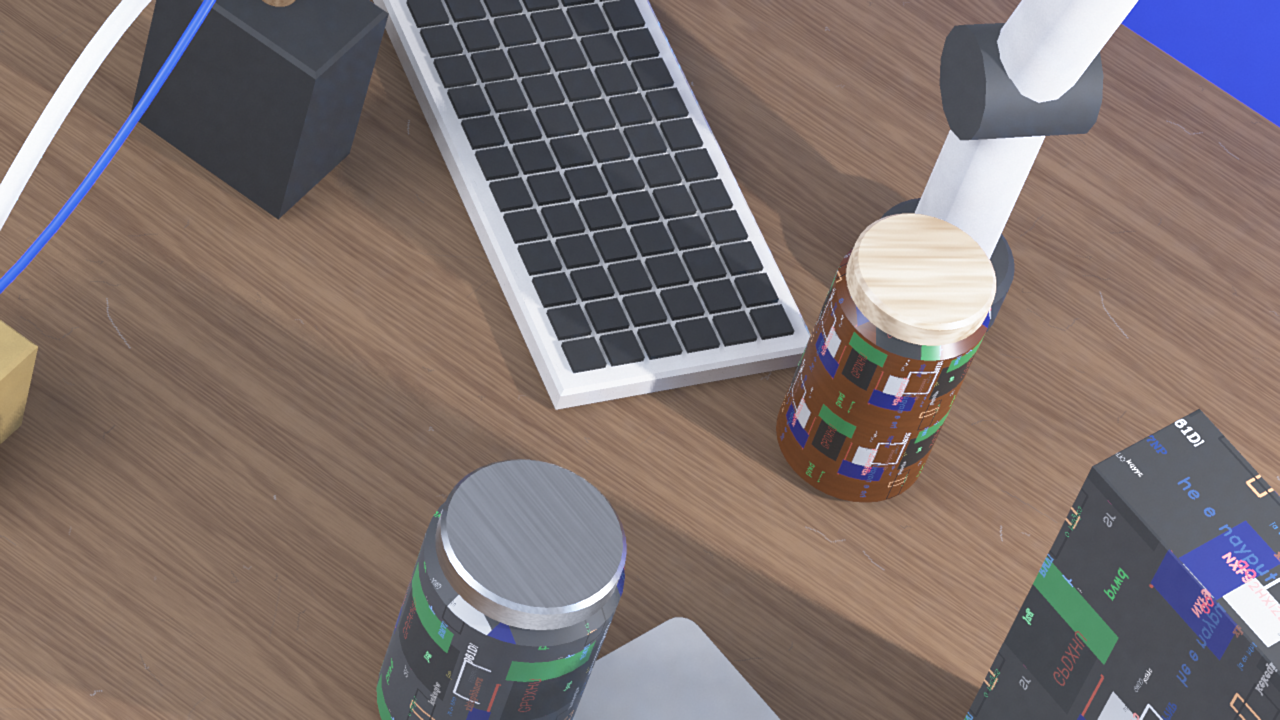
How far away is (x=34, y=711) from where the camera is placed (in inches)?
79.21

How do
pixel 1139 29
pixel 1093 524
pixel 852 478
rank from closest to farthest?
pixel 1093 524 → pixel 852 478 → pixel 1139 29

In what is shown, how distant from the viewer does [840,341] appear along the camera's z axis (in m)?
2.108

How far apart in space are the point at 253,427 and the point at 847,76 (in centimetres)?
38.4

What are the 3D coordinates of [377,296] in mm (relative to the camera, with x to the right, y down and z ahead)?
(-119, -29, 2190)

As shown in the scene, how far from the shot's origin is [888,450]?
214.3cm

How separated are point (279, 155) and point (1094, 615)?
0.453 m

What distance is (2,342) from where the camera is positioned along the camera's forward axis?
205.0 centimetres

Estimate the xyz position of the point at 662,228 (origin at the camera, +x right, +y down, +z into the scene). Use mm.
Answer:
(10, -61, 2232)

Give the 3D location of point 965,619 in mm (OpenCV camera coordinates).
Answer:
(146, 116, 2154)

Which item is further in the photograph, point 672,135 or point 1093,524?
point 672,135

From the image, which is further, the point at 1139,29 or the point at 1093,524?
the point at 1139,29

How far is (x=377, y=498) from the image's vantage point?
2.120 meters

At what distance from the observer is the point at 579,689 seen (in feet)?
6.584

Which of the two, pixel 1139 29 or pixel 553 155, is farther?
pixel 1139 29

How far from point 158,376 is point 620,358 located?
0.687 feet

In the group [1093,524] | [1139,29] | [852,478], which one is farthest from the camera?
[1139,29]

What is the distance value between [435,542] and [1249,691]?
1.101ft

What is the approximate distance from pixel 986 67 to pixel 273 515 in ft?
1.210

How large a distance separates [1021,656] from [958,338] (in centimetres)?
15.7

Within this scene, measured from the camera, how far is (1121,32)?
2.403 m

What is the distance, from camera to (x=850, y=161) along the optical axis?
230.8cm

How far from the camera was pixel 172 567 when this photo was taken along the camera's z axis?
2073 millimetres
